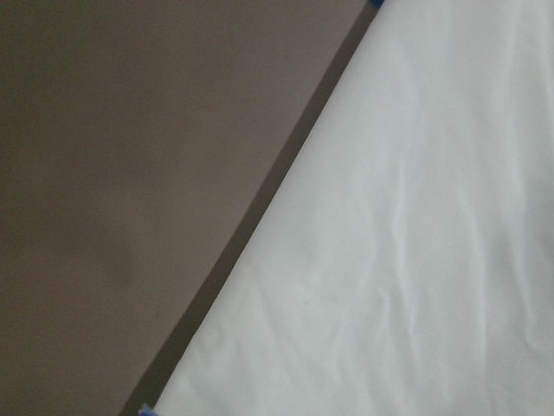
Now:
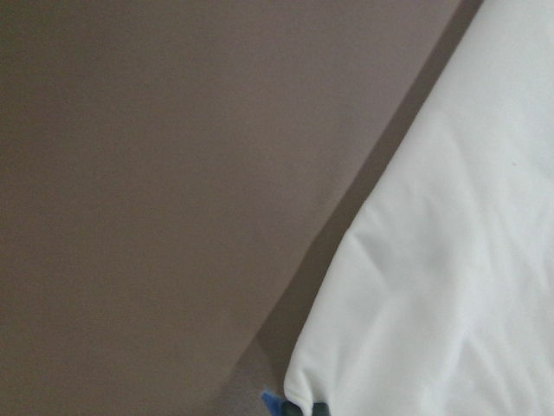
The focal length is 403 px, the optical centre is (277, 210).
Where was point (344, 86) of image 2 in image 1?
[175, 244]
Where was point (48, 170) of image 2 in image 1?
out of view
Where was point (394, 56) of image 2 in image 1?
[219, 215]
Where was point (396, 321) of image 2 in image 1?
out of view
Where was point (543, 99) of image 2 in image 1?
[345, 237]
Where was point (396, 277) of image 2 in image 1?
[224, 394]
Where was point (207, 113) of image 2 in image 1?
[48, 282]
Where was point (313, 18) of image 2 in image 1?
[145, 189]
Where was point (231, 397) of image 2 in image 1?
out of view
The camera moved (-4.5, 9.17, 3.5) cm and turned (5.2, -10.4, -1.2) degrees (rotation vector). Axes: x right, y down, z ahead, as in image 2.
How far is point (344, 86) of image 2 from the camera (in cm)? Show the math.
Match in image 1: (175, 244)
Lens distortion: small
Without the rotation = (175, 244) rotated by (-5.2, 10.4, 1.2) degrees = (248, 278)
Disparity in y = 278 − 86 = 192 px
Pixels from centre = 278 − 210 = 68 px
Depth = (focal length × move down − pixels from centre × move ahead) ÷ disparity = (403 × 9.17 − 68 × 3.5) ÷ 192 = (3695.51 − 238) ÷ 192 = 3457.51 ÷ 192 = 18.0 cm
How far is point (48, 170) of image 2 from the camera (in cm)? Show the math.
Match in image 1: out of view, so can't triangulate
Depth by eye ≈ 16.3 cm
